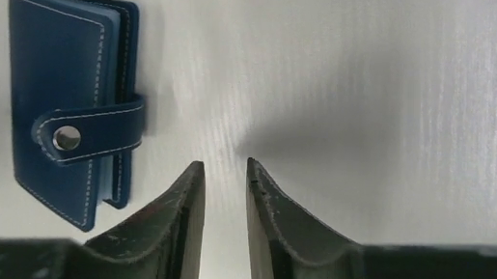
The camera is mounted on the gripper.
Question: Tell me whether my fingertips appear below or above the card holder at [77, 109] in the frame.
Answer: below

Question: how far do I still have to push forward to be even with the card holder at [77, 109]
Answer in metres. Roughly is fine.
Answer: 0.02

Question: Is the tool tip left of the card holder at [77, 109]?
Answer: no

